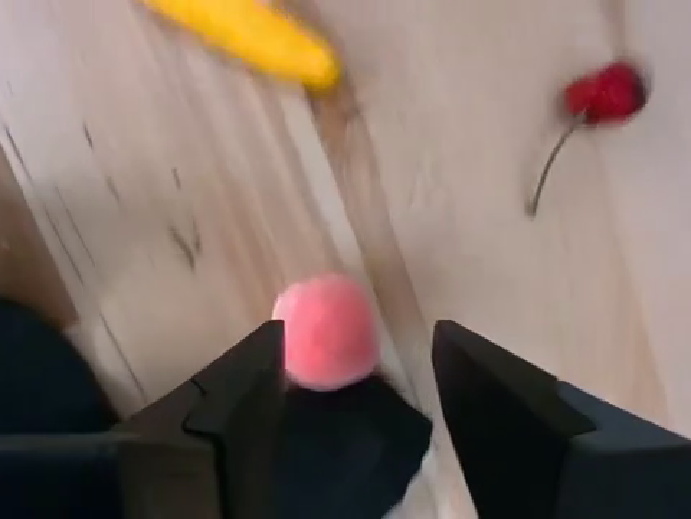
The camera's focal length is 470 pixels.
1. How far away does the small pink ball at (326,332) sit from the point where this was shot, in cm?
14
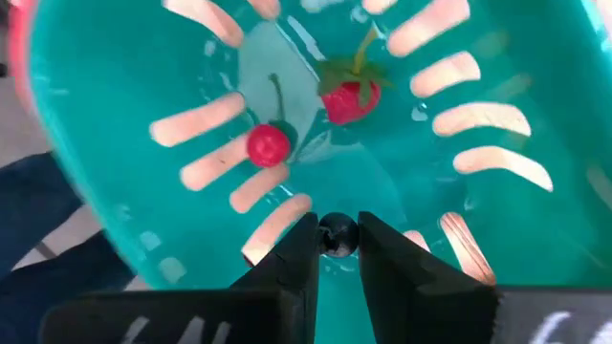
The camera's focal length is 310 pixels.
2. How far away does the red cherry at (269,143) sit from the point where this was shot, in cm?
18
